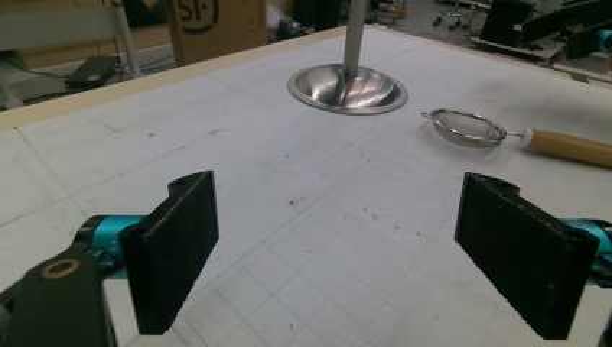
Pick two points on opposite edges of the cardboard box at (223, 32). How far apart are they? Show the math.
Actual size ≈ 53.2 cm
Endpoints: (171, 32), (266, 32)
Size in the image = 266 - 171 = 95 px
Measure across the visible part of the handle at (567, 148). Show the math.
Actual size ≈ 2.1 cm
Endpoints: (565, 158), (570, 136)
Size in the image = √((570 - 565)² + (158 - 136)²) = 23 px
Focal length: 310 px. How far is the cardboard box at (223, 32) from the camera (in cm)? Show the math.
Distance from the camera = focal length × actual size / size in the image = 310 × 53.2 / 95 = 173.6 cm
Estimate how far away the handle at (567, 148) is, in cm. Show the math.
Distance from the camera = focal length × actual size / size in the image = 310 × 2.1 / 23 = 28.3 cm
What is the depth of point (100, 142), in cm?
27.2
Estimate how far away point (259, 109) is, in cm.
33.7
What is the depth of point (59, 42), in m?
1.516
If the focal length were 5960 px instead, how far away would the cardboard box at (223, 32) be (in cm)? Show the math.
Distance from the camera = focal length × actual size / size in the image = 5960 × 53.2 / 95 = 3337.6 cm
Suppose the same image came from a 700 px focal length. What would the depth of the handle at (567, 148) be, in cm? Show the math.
Distance from the camera = focal length × actual size / size in the image = 700 × 2.1 / 23 = 63.9 cm
